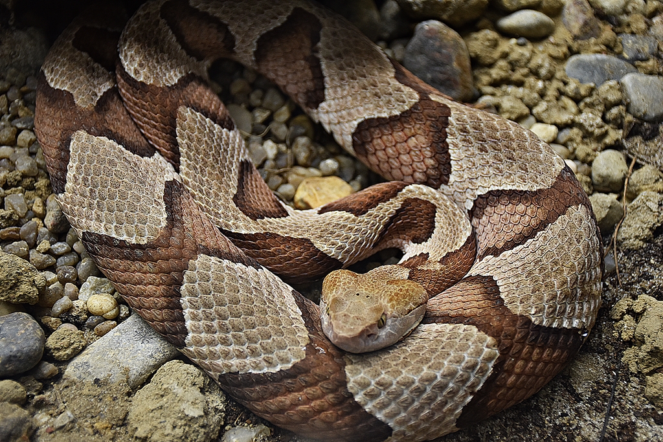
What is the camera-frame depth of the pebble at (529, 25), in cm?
64.6
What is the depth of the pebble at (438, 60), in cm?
54.2
